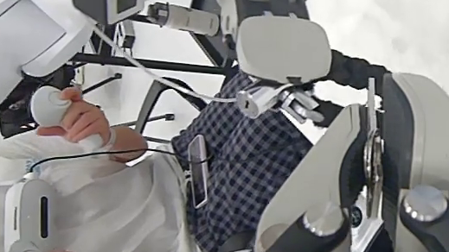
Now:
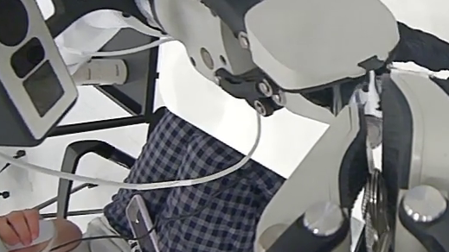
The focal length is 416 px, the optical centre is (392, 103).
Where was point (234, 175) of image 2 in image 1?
[283, 140]
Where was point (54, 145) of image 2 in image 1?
[144, 76]
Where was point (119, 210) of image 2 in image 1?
[183, 144]
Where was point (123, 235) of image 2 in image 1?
[181, 164]
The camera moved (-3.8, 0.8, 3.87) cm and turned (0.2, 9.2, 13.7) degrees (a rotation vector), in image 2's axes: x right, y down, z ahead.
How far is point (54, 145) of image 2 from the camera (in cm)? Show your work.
Match in image 1: (144, 76)
Lens distortion: too large to triangulate
Depth by eye ~ 247.8 cm
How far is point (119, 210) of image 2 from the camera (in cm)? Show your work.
Match in image 1: (183, 144)
Lens distortion: too large to triangulate
Depth by eye ~ 86.1 cm
